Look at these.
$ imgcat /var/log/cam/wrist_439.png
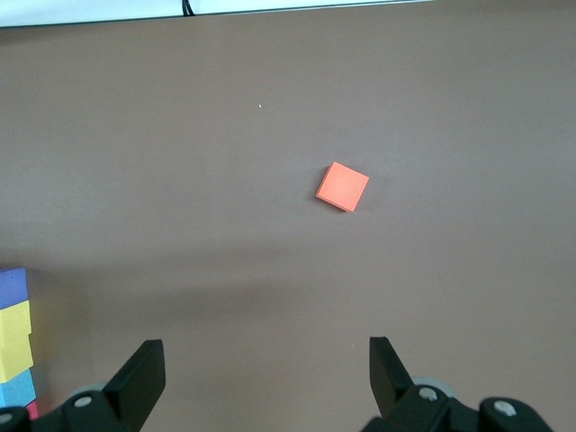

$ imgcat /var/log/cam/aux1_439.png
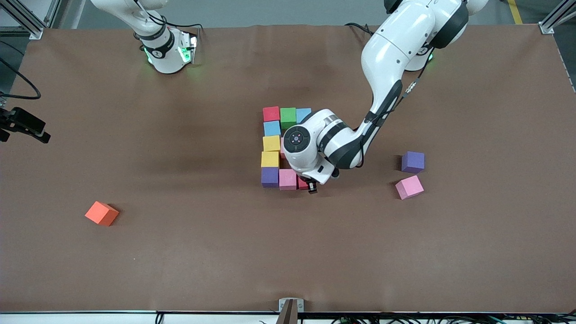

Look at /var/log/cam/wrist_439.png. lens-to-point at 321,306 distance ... 24.3 in.
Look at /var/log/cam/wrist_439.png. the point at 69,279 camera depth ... 24.4 in.
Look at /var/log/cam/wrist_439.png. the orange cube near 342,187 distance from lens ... 21.7 in.
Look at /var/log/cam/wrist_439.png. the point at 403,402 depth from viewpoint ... 4.0 in.
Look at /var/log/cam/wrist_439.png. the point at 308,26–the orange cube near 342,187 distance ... 11.5 in.
